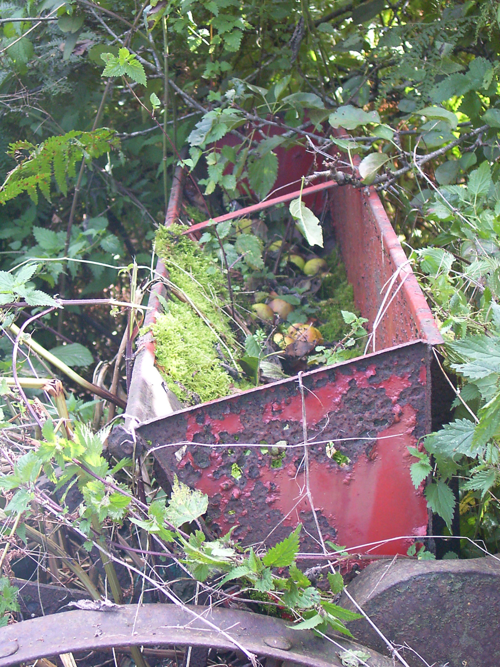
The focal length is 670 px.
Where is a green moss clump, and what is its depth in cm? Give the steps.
Position in the image: (187, 326)
Edges: (183, 227), (199, 399)
Apparent span = √((199 - 183)² + (399 - 227)²) = 173 px
Real span ≈ 36.0 cm
Depth = focal length × real span / apparent span = 670 × 36.0 / 173 = 139.4 cm
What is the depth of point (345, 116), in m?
1.53
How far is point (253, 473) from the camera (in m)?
1.04
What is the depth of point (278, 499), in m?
1.05
